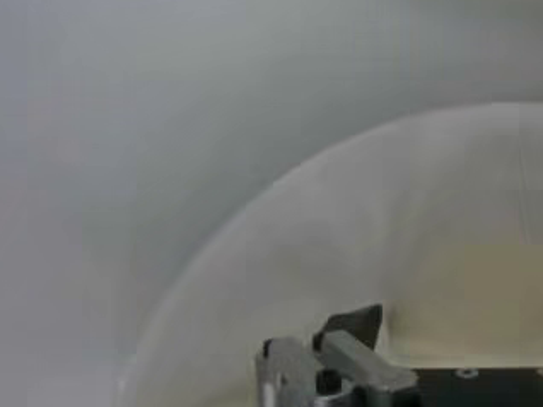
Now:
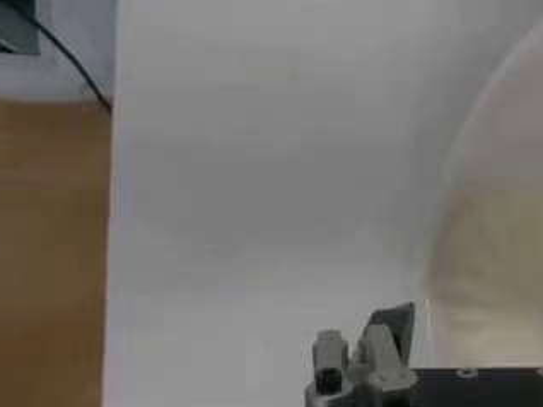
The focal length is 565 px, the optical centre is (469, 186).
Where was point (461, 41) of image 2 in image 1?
[198, 213]
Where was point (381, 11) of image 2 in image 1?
[96, 179]
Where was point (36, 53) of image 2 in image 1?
out of view
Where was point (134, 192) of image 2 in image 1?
out of view
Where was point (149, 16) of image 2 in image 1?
out of view
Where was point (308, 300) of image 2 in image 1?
out of view
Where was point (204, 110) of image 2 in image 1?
out of view
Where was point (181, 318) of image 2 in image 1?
out of view
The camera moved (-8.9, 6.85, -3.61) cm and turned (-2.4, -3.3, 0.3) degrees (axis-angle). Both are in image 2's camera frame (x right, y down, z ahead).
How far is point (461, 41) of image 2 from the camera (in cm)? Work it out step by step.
Same point in image 1: (198, 213)
Lens distortion: small
Without the rotation = (198, 213) rotated by (2.4, 3.3, -0.3) degrees = (237, 190)
Disparity in x = 237 − 461 = -224 px
Pixels from centre = 237 − 469 = -232 px
Depth = (focal length × move right − pixels from centre × move ahead) ÷ disparity = (565 × (-8.9) − (-232) × (-3.61)) ÷ (-224) = (-5028.5 − 837.52) ÷ (-224) = -5866.02 ÷ (-224) = 26.2 cm
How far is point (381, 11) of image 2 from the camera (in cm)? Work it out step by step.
Same point in image 1: (96, 179)
Lens distortion: small
Without the rotation = (96, 179) rotated by (2.4, 3.3, -0.3) degrees = (141, 158)
Disparity in x = 141 − 381 = -240 px
Pixels from centre = 141 − 469 = -328 px
Depth = (focal length × move right − pixels from centre × move ahead) ÷ disparity = (565 × (-8.9) − (-328) × (-3.61)) ÷ (-240) = (-5028.5 − 1184.08) ÷ (-240) = -6212.58 ÷ (-240) = 25.9 cm
